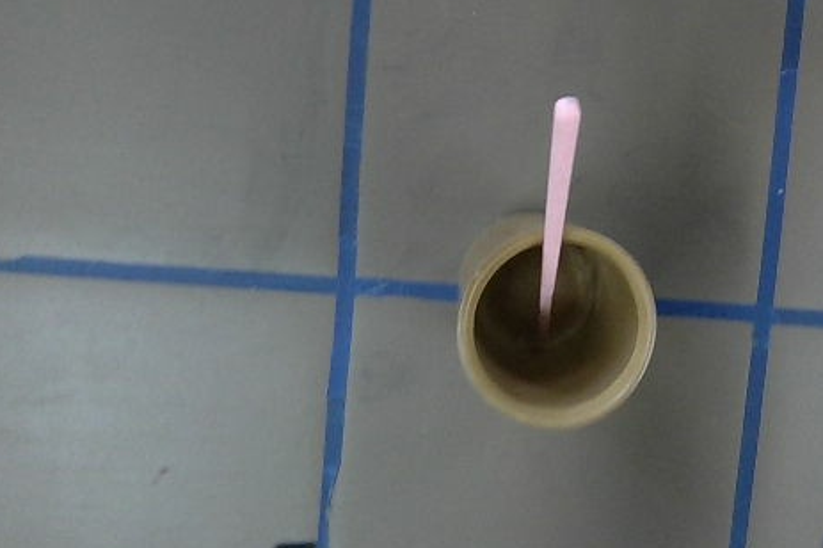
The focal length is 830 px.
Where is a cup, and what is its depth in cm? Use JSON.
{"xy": [562, 379], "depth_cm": 38.9}
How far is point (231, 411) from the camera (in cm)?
46.1
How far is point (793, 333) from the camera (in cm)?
47.4
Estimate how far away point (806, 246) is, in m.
0.469
